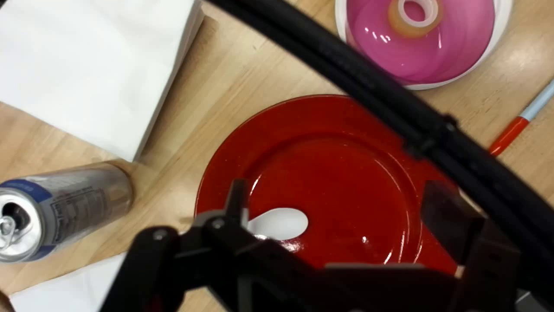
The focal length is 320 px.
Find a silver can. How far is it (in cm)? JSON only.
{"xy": [86, 203], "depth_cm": 26.9}
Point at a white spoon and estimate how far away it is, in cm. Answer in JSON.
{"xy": [283, 223], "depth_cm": 32.6}
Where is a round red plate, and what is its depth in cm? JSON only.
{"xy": [329, 169], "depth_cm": 32.4}
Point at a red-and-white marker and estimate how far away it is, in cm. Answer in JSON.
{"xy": [513, 132], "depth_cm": 31.2}
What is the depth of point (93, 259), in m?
0.352
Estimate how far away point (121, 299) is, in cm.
7.9
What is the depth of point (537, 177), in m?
0.321
